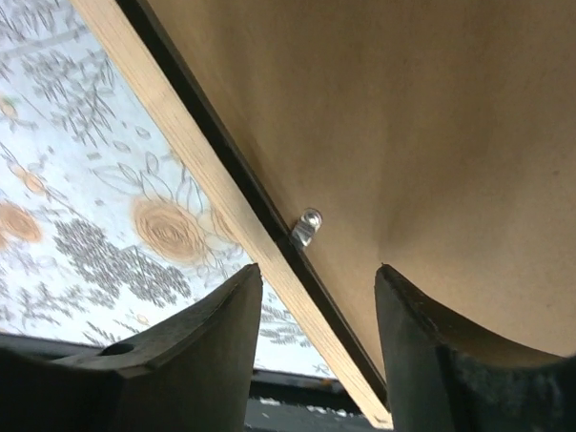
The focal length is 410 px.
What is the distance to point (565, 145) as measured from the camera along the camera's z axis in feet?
0.351

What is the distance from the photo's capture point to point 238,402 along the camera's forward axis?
0.354ft

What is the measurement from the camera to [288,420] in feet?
0.940

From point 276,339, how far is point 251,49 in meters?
0.160

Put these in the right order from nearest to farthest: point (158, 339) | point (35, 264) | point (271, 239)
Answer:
point (158, 339) → point (271, 239) → point (35, 264)

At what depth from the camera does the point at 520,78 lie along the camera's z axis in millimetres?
104

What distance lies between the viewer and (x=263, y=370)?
0.858ft

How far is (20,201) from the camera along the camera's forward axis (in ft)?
0.768

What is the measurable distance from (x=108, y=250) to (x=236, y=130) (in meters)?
0.128

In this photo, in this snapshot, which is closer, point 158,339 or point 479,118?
point 158,339

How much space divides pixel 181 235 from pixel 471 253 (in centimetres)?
13.3

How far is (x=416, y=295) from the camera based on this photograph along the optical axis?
4.20 inches

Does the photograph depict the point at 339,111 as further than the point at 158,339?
Yes

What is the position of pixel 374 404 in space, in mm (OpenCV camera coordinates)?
(44, 96, 204)

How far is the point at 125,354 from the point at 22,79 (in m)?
0.157

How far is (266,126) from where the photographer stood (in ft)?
0.464

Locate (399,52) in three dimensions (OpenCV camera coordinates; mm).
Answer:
(31, -45, 112)

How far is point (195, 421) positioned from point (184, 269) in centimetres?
15.1

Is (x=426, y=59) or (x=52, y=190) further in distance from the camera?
(x=52, y=190)

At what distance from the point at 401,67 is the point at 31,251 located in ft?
0.813

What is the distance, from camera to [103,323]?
0.950 feet

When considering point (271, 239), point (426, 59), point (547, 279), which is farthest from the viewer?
point (271, 239)

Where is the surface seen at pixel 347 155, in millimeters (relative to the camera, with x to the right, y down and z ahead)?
(20, -20, 137)
